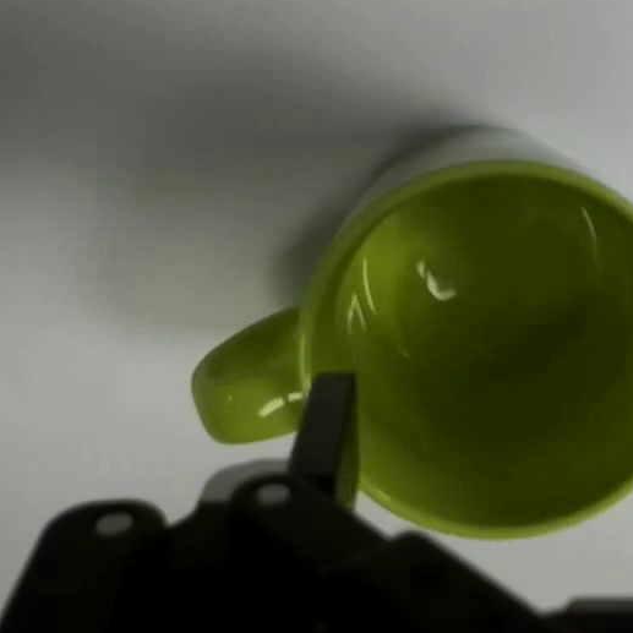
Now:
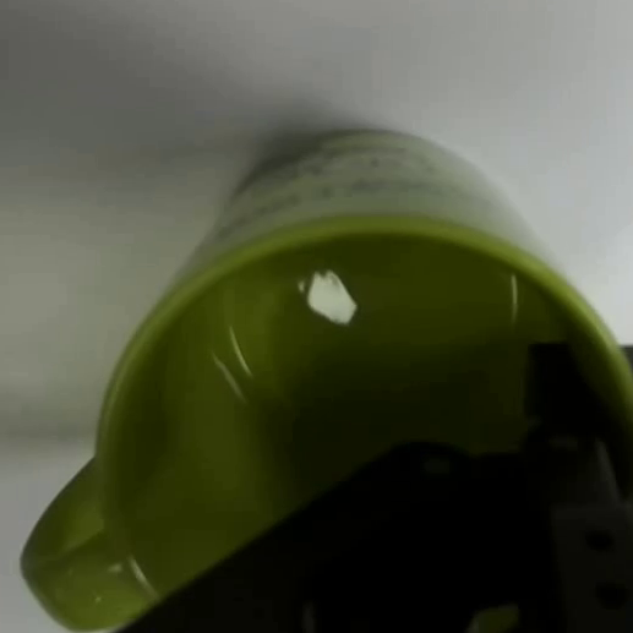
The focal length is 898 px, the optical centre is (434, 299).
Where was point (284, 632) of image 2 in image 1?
on the gripper
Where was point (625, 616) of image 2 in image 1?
on the gripper
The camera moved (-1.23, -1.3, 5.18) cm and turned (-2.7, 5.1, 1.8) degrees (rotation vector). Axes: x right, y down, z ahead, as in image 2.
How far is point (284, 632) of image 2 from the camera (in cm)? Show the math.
Same point in image 1: it moves with the camera, so can't triangulate
Estimated depth ≈ 9.1 cm
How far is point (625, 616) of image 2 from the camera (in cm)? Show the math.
Same point in image 1: it moves with the camera, so can't triangulate
Estimated depth ≈ 8.6 cm
